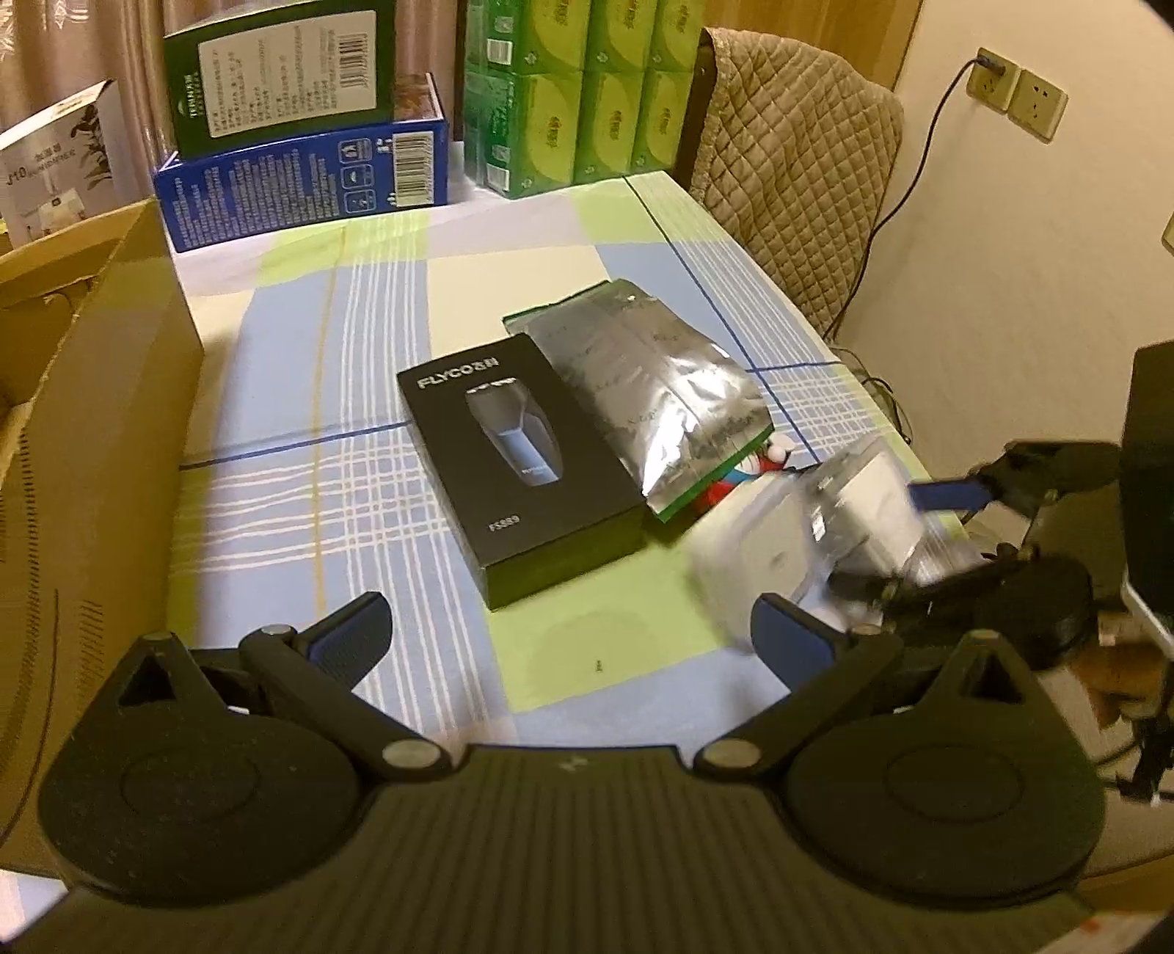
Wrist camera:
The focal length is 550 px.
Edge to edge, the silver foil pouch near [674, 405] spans 7.2 centimetres.
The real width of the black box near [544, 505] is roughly 8.0 centimetres.
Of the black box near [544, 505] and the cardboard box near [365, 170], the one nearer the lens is the black box.
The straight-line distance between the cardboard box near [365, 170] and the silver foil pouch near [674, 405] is 36.4 centimetres.
